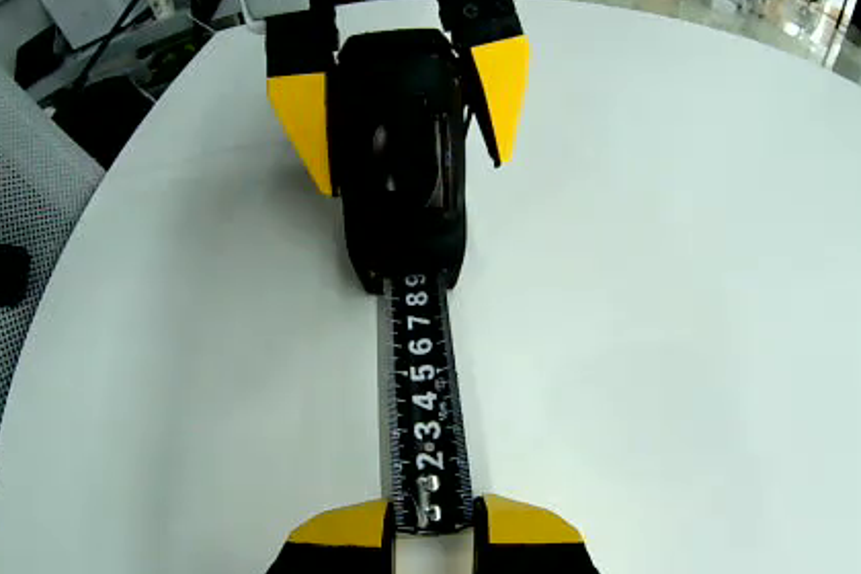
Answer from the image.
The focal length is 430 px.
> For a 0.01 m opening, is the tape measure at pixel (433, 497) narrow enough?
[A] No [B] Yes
[A]
